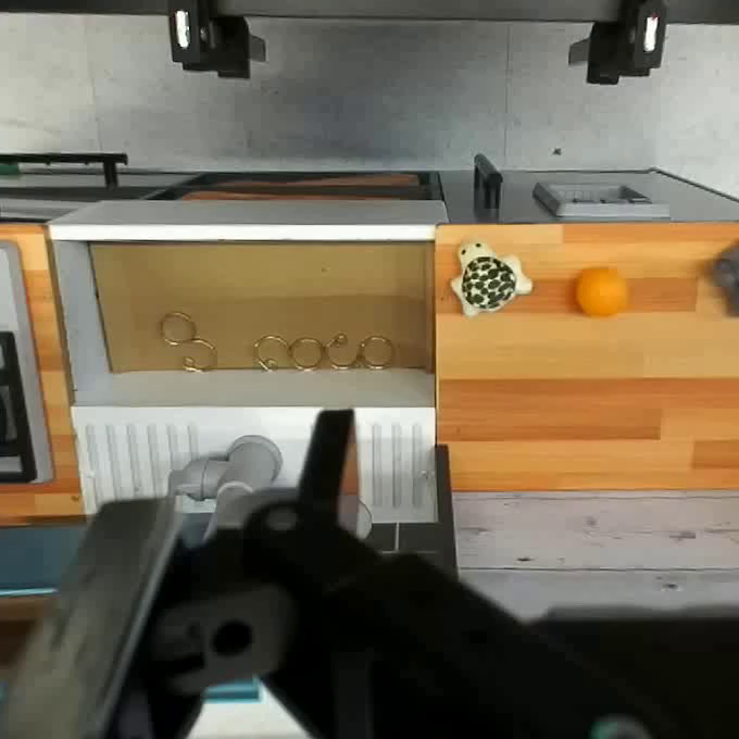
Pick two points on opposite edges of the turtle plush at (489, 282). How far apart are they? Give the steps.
True size ≈ 6.1 cm
Edges: (469, 242), (501, 306)
Apparent size = √((501 - 469)² + (306 - 242)²) = 72 px
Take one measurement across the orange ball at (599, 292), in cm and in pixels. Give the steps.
True size ≈ 4.4 cm
Edges: (575, 292), (628, 292)
Apparent size = 628 - 575 = 53 px
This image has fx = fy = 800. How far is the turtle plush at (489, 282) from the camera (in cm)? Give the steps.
Depth = focal length × true size / apparent size = 800 × 6.1 / 72 = 67.8 cm
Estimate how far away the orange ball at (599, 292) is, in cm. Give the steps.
Depth = focal length × true size / apparent size = 800 × 4.4 / 53 = 66.4 cm
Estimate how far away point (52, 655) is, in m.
0.087
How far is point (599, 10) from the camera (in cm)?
50.8
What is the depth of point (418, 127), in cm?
121.0
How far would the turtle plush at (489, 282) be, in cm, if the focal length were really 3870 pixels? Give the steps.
Depth = focal length × true size / apparent size = 3870 × 6.1 / 72 = 327.9 cm
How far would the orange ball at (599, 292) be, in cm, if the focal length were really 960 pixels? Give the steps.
Depth = focal length × true size / apparent size = 960 × 4.4 / 53 = 79.7 cm
